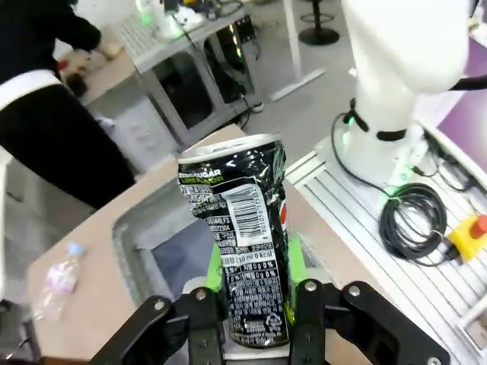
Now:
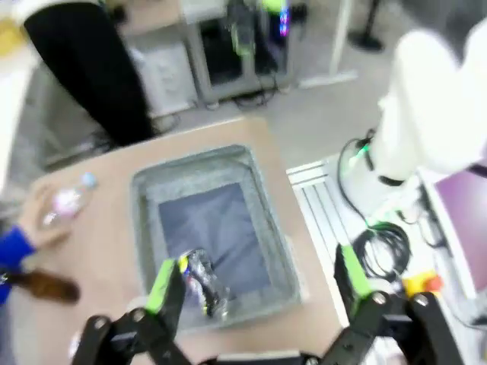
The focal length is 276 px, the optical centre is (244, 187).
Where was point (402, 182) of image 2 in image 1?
[404, 132]
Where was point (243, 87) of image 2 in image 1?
[218, 119]
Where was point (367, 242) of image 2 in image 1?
[395, 213]
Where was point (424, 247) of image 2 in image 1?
[454, 195]
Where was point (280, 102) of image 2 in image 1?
[258, 120]
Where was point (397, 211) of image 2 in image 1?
[413, 168]
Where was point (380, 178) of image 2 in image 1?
[380, 135]
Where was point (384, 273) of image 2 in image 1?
[424, 238]
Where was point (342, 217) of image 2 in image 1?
[358, 197]
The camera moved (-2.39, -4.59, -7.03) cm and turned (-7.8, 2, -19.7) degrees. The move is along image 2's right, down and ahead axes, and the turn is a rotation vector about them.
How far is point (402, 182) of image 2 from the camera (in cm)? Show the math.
In image 1: (404, 132)
Lens distortion: too large to triangulate
Estimated depth ≈ 48.9 cm
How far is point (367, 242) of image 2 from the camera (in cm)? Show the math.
In image 1: (395, 213)
Lens distortion: too large to triangulate
Estimated depth ≈ 58.1 cm
